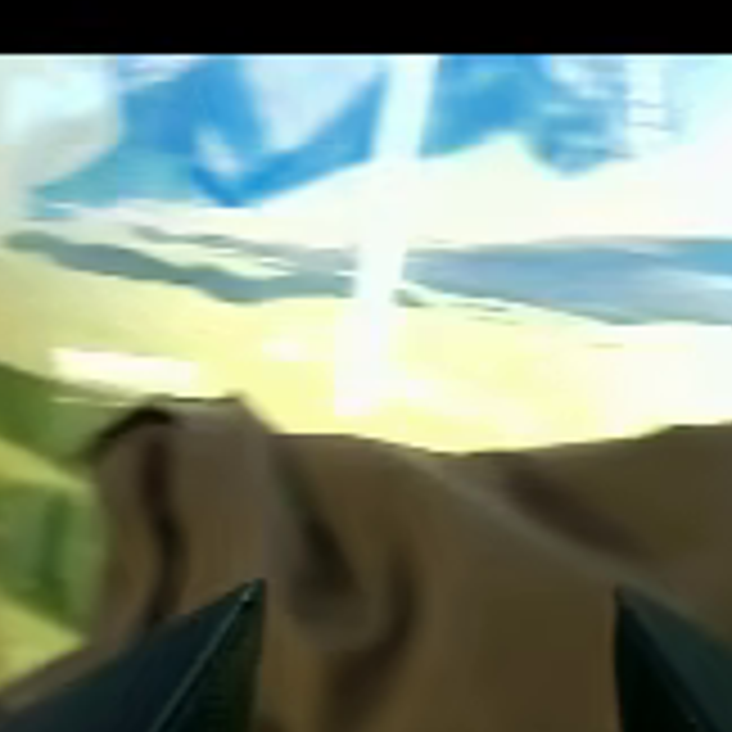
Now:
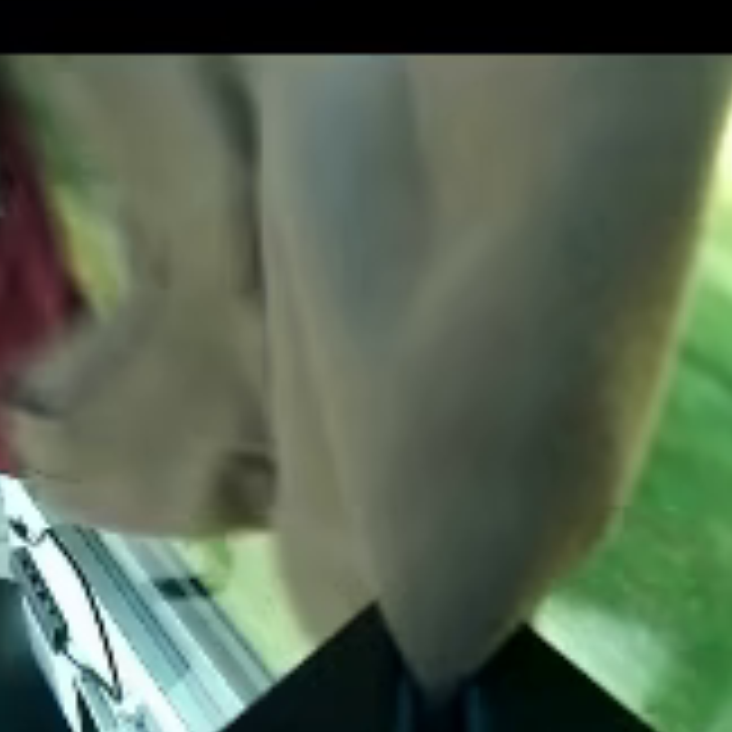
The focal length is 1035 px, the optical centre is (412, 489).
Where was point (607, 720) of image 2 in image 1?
on the gripper
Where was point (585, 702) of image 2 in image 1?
on the gripper
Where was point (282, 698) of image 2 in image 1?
on the gripper
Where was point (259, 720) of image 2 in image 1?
on the gripper
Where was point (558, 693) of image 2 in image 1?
on the gripper
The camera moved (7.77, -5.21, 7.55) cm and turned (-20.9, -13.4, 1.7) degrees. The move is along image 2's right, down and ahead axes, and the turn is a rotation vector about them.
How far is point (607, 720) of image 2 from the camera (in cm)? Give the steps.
In image 1: it moves with the camera, so can't triangulate
Depth by eye ~ 11.5 cm
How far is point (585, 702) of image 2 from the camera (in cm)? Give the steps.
In image 1: it moves with the camera, so can't triangulate
Depth by eye ~ 11.9 cm
